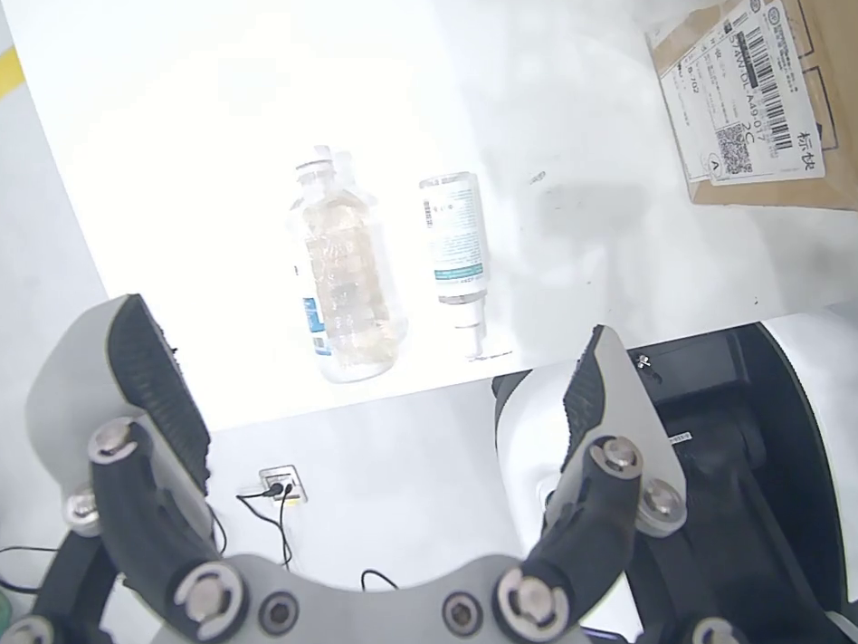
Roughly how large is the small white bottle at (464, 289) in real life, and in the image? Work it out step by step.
True span ~ 14.3 cm
Endpoints: (447, 175), (475, 357)
Span in pixels = sqrt((475 - 447)**2 + (357 - 175)**2) = 184 px
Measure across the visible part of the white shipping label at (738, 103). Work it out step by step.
True span ~ 8.1 cm
Endpoints: (717, 25), (760, 181)
Span in pixels = sqrt((760 - 717)**2 + (181 - 25)**2) = 162 px
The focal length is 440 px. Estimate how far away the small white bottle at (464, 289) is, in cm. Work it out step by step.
Depth = focal length * true span / span in pixels = 440 * 14.3 / 184 = 34.2 cm
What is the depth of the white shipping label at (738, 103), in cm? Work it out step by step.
Depth = focal length * true span / span in pixels = 440 * 8.1 / 162 = 22.0 cm
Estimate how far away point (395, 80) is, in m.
0.33
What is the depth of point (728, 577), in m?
0.59
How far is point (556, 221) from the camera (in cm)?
33.2
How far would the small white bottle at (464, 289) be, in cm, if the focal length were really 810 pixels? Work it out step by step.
Depth = focal length * true span / span in pixels = 810 * 14.3 / 184 = 63.0 cm
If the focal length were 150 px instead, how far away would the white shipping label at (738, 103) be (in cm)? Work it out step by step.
Depth = focal length * true span / span in pixels = 150 * 8.1 / 162 = 7.5 cm
